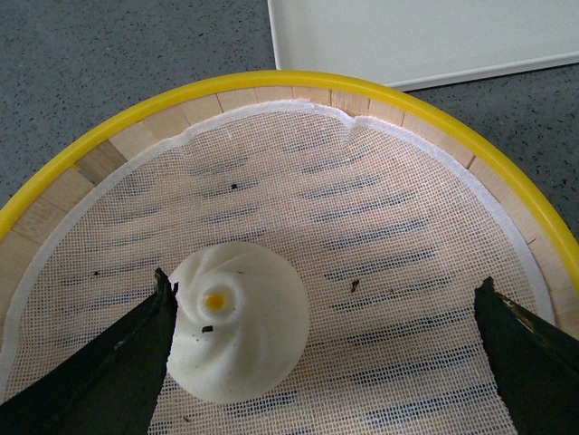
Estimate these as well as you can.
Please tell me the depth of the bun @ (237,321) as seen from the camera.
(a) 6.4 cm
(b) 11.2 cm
b
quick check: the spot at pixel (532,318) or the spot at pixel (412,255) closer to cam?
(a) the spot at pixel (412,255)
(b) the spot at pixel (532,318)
b
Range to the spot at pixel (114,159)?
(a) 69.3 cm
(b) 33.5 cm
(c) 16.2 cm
c
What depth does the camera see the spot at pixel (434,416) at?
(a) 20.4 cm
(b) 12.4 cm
b
